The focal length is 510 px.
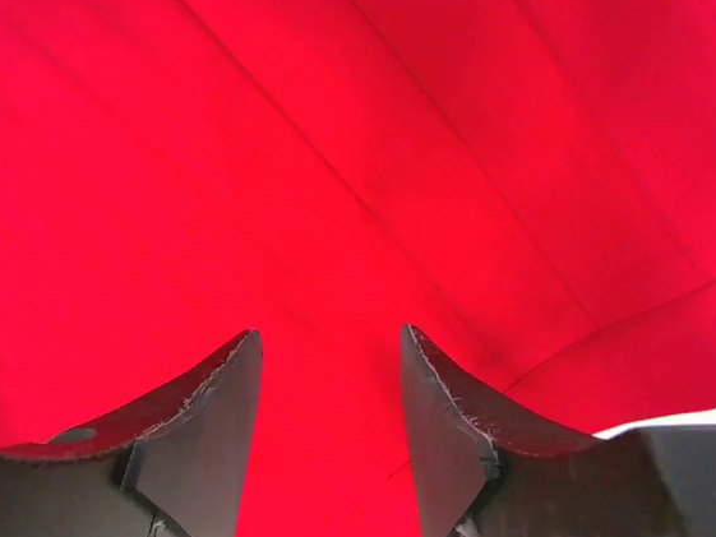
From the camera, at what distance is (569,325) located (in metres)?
0.22

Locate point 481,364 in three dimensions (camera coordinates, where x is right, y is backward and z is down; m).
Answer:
(0.055, -0.226, 0.043)

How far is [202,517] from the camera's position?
80mm

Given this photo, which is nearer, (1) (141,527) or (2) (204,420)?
(1) (141,527)

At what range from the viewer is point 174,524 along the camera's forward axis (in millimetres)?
68

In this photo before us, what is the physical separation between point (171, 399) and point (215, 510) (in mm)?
21

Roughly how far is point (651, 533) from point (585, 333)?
208 millimetres

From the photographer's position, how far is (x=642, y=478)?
3.2 centimetres

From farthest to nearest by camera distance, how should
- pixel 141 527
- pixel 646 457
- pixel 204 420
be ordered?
pixel 204 420
pixel 141 527
pixel 646 457

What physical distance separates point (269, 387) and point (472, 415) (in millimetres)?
172

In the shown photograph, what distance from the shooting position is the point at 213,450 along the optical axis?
3.41 inches

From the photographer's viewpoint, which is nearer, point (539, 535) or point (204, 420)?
point (539, 535)

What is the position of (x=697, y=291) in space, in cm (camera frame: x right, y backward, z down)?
(13.8, -20.6, 0.9)

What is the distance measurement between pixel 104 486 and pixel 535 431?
0.06 metres

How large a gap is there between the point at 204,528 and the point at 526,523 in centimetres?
5.6

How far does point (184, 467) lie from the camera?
0.07 meters

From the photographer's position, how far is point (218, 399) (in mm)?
91

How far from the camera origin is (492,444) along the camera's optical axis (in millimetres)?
66

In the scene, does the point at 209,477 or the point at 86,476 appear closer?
the point at 86,476

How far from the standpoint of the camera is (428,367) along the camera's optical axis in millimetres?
110

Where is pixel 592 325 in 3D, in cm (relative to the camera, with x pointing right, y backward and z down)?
(10.2, -22.0, 2.5)

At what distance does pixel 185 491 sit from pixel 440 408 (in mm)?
43

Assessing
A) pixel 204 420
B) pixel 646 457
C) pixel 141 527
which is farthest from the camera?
pixel 204 420
